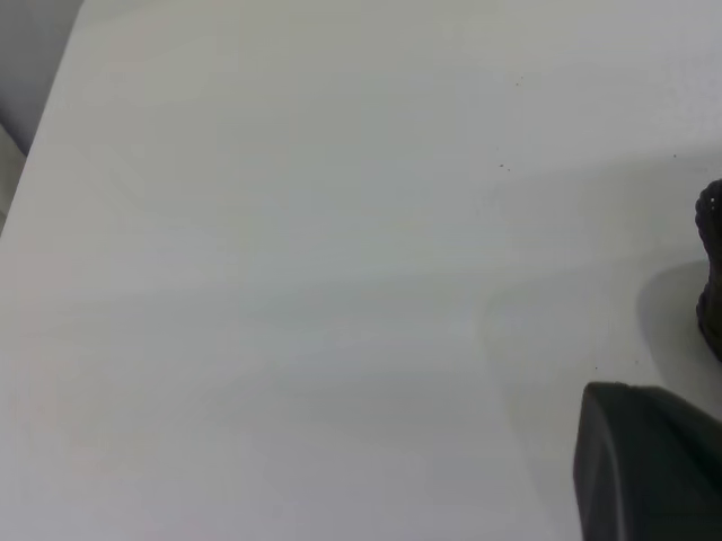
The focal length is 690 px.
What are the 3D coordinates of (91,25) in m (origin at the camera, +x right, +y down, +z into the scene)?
(-0.212, -0.195, 0.536)

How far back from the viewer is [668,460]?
0.099 metres

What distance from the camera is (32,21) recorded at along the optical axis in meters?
0.683

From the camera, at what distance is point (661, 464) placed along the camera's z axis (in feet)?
0.323

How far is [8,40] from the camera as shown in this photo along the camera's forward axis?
2.272 ft

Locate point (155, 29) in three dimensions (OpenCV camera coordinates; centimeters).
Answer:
(-15.9, -18.7, 52.2)

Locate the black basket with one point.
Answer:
(711, 271)

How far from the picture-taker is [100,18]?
539 millimetres

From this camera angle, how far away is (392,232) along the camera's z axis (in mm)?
386

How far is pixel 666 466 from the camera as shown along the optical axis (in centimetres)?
9.8

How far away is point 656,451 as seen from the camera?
0.333ft
